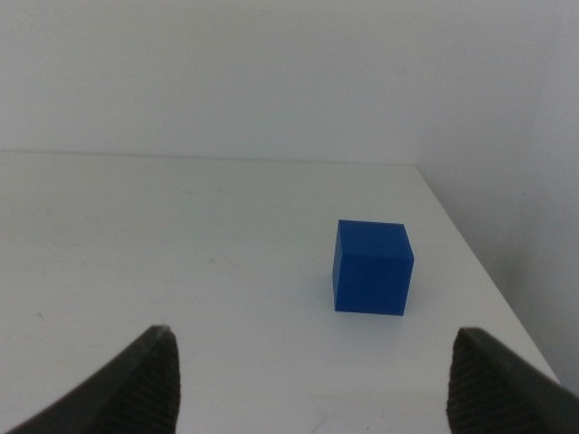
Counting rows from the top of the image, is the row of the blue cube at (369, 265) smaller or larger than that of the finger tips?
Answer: smaller
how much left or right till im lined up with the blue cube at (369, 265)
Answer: right: 4.9 centimeters
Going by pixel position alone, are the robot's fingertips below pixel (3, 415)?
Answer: no
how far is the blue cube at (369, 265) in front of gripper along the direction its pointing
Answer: roughly 23.7 centimeters
